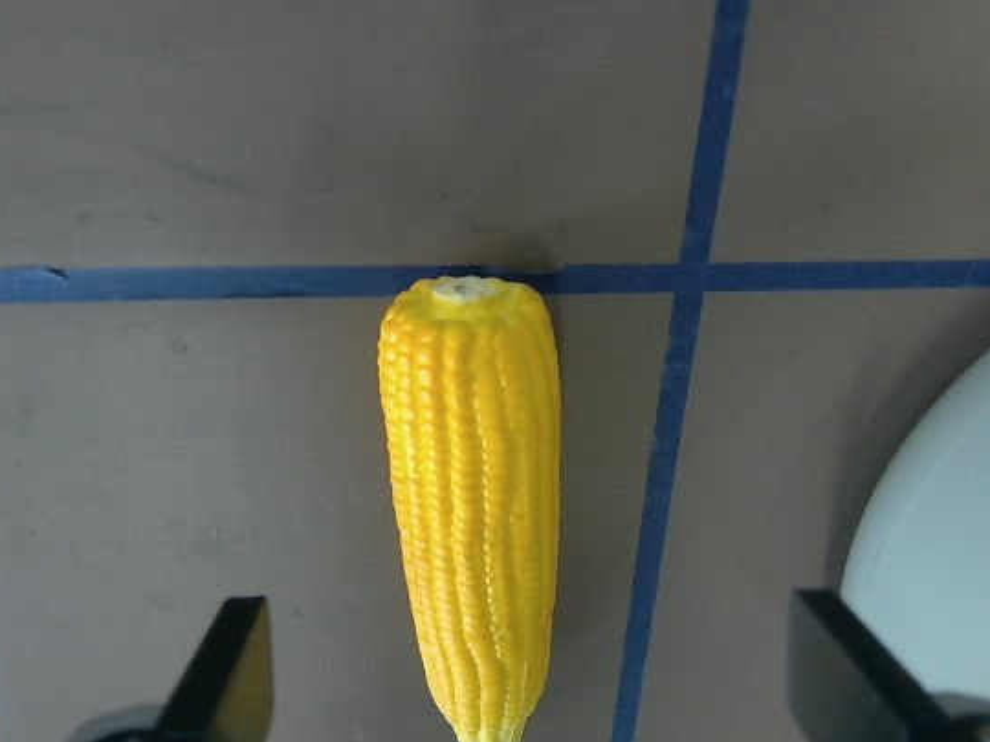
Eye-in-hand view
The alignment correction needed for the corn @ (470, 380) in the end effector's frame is 0.01 metres to the left and 0.03 metres up.
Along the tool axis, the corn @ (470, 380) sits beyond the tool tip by 0.06 metres.
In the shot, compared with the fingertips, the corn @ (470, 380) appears higher.
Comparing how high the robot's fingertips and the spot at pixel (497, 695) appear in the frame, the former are higher.
